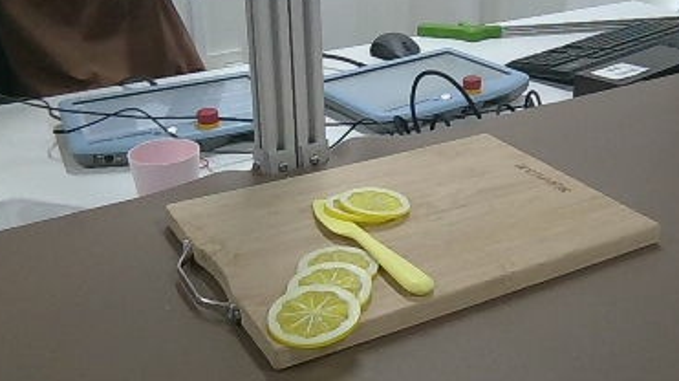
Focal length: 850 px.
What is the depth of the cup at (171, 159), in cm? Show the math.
Physical size ≈ 7.5 cm
Edge pixels: (133, 172), (199, 150)
Size in pixels = √((199 − 133)² + (172 − 150)²) = 70 px
Distance from the camera = focal length × physical size / size in pixels = 850 × 7.5 / 70 = 91.1 cm
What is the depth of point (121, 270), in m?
0.64
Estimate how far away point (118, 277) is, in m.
0.63
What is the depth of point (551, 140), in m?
0.89
